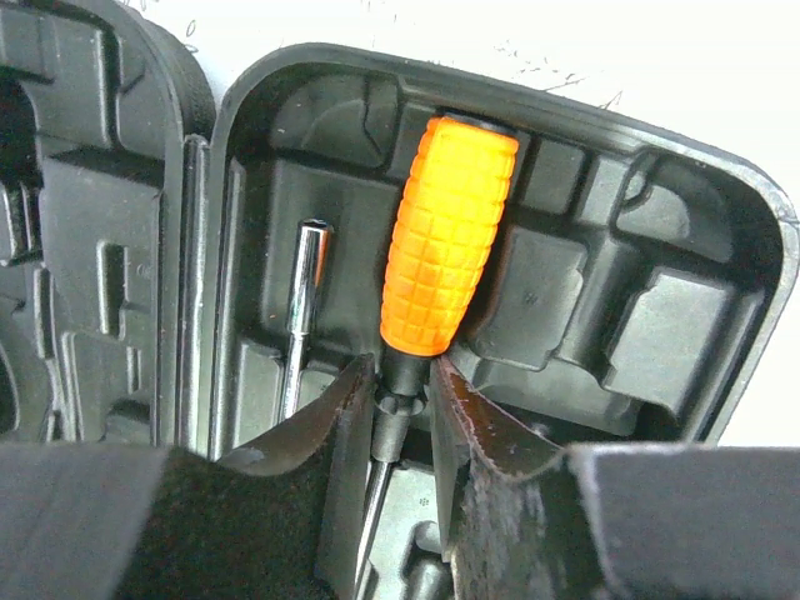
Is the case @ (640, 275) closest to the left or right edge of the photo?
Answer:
Right
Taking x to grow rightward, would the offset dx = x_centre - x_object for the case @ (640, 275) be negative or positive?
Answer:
Negative
